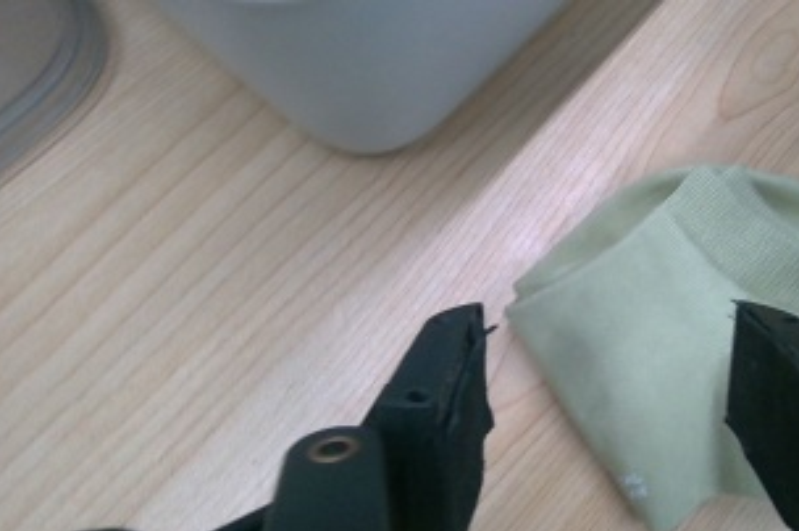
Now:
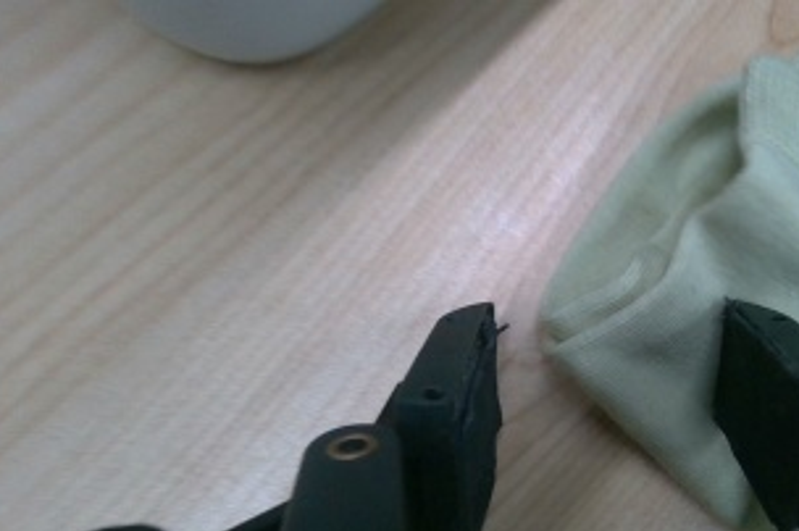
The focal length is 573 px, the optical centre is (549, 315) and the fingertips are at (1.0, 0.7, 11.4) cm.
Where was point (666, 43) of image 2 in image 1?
[647, 122]
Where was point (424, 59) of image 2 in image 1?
[482, 143]
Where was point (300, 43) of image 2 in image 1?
[404, 141]
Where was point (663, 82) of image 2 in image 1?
[645, 150]
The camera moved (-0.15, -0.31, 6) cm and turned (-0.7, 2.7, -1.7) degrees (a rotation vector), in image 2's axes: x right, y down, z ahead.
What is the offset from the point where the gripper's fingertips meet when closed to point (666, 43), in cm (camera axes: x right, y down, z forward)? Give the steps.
Match in image 1: (647, 122)
Lens distortion: small
Corrected for the turn = (647, 122) rotated by (0.7, -2.7, 1.7) degrees = (626, 118)
Shift in y = 118 - 43 = 75 px
Pixels from centre = 118 - 315 = -197 px
Depth = (focal length * move down - pixels from centre * move ahead) / shift = (573 * (-0.31) - (-197) * 6) / 75 = (-177.63 - (-1182)) / 75 = 1004.37 / 75 = 13.4 cm
Right of the camera = (x - centre x) * depth / focal length = (666 - 549) * 13.4 / 573 = 2.7 cm
Down from the camera = (y - centre y) * depth / focal length = (43 - 315) * 13.4 / 573 = -6.4 cm
From the fingertips = (right, down, depth) - fingertips = (2.7, -6.4, 13.4) - (1.0, 0.7, 11.4) = (1.7, -7.1, 2.0) cm
Between the fingers? no
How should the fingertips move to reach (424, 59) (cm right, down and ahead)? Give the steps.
Match in image 1: (482, 143)
Lens distortion: small
Corrected for the turn = (482, 143) rotated by (0.7, -2.7, 1.7) degrees = (459, 132)
Shift in y = 132 - 59 = 73 px
Pixels from centre = 132 - 315 = -183 px
Depth = (focal length * move down - pixels from centre * move ahead) / shift = (573 * (-0.31) - (-183) * 6) / 73 = (-177.63 - (-1098)) / 73 = 920.37 / 73 = 12.6 cm
Right of the camera = (x - centre x) * depth / focal length = (424 - 549) * 12.6 / 573 = -2.7 cm
Down from the camera = (y - centre y) * depth / focal length = (59 - 315) * 12.6 / 573 = -5.6 cm
From the fingertips = (right, down, depth) - fingertips = (-2.7, -5.6, 12.6) - (1.0, 0.7, 11.4) = (-3.7, -6.3, 1.2) cm
Between the fingers? no
